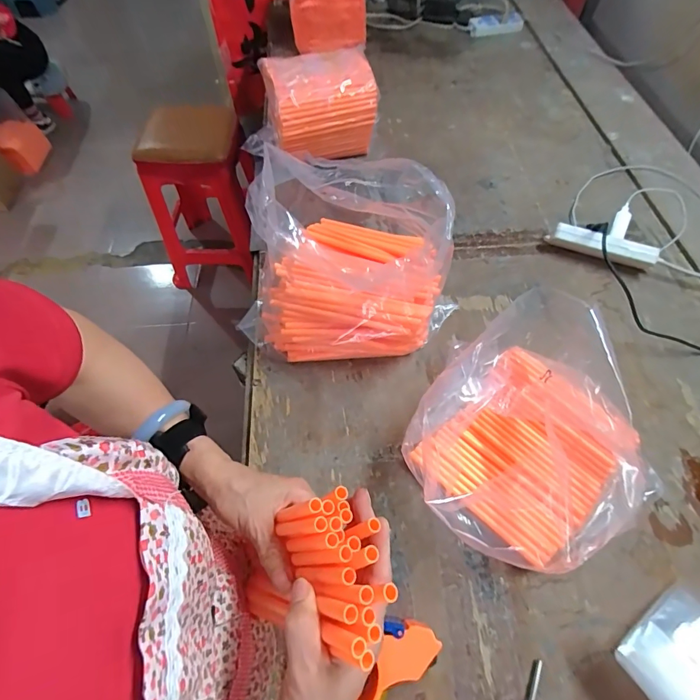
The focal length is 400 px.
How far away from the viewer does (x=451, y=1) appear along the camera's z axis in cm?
120.8

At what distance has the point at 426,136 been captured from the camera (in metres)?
0.968

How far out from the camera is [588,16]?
1263 millimetres

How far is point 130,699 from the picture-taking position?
19.0cm

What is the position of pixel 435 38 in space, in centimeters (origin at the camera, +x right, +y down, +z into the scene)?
(26.3, -95.3, 118.0)

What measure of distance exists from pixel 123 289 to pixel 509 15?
172.5 cm

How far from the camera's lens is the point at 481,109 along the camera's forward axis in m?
1.021

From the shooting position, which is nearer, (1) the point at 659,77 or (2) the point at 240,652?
(2) the point at 240,652

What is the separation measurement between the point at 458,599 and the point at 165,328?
4.823ft

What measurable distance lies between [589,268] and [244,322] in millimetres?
658

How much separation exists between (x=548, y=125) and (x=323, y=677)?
3.785ft

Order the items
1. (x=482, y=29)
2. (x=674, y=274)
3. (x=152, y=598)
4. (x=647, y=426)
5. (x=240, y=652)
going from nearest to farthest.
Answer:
1. (x=152, y=598)
2. (x=240, y=652)
3. (x=647, y=426)
4. (x=674, y=274)
5. (x=482, y=29)

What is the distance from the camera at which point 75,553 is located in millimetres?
197

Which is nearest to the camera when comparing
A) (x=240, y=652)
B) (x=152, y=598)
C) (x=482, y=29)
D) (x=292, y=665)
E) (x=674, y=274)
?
(x=152, y=598)

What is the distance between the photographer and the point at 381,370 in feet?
2.172

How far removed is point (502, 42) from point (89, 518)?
149.1 cm

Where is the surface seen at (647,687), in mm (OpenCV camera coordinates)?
(301, 340, 413)

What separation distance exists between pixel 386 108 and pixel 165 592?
3.520 ft

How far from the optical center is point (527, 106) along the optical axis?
100.6 cm

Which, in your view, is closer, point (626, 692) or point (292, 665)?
point (292, 665)

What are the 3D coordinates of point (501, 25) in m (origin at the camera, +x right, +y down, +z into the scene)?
(0.463, -0.990, 1.166)

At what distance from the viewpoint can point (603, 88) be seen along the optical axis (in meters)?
1.006

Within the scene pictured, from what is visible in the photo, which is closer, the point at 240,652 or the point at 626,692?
the point at 240,652
